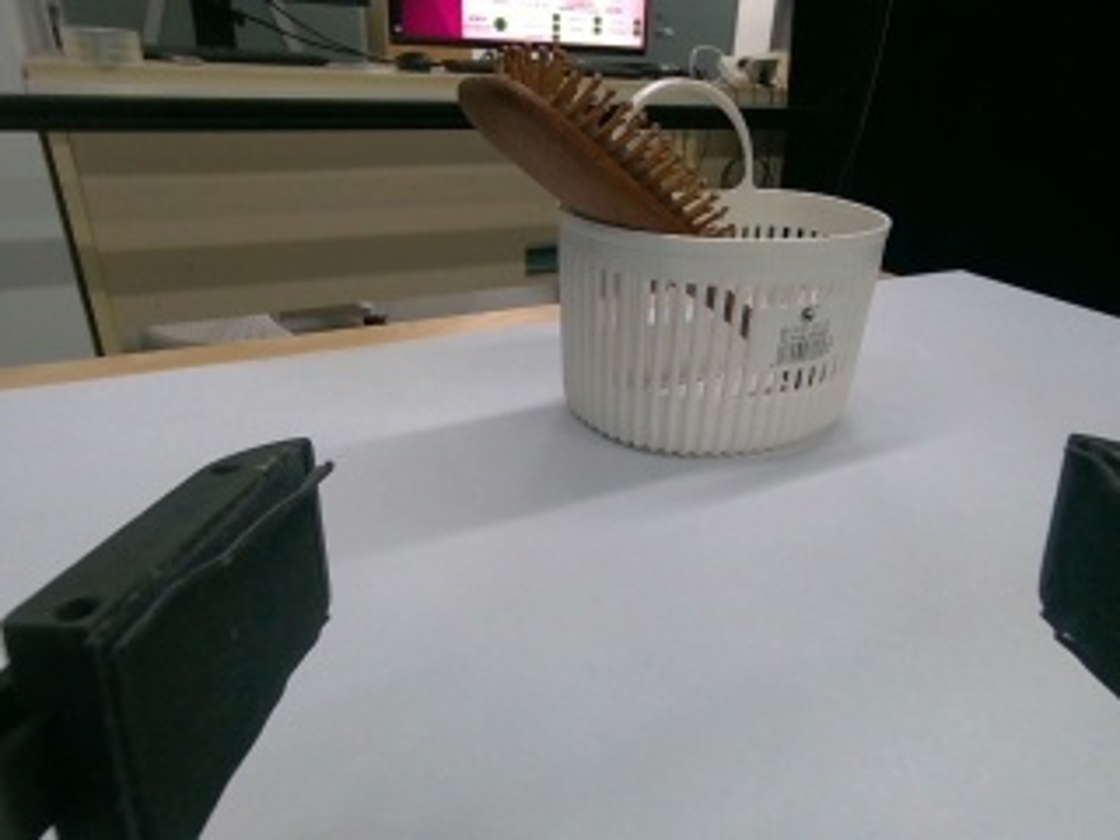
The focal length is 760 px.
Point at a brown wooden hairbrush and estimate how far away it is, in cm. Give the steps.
Location: (579, 138)
Opposite edges: (497, 68), (692, 234)
Span in the image = sqrt((692 - 497)**2 + (234 - 68)**2) = 256 px
True span ~ 9.7 cm
Depth = focal length * true span / span in the image = 760 * 9.7 / 256 = 28.8 cm
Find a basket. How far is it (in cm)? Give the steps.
Location: (715, 323)
Opposite edges: (563, 238), (865, 314)
Span in the image = sqrt((865 - 563)**2 + (314 - 238)**2) = 311 px
True span ~ 14.1 cm
Depth = focal length * true span / span in the image = 760 * 14.1 / 311 = 34.5 cm
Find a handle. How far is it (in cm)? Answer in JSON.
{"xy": [698, 89], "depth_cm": 37.6}
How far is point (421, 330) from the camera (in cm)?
54.9
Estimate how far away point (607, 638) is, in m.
0.238
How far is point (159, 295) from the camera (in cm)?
132.0
